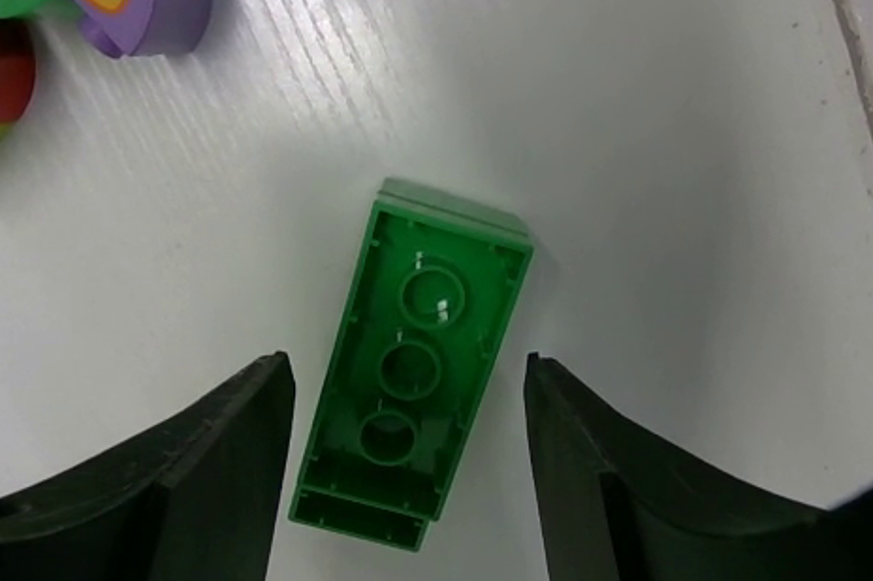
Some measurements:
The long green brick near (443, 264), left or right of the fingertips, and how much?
Right by 0.7 cm

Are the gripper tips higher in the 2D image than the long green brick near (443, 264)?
No

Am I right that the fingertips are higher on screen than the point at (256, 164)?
No

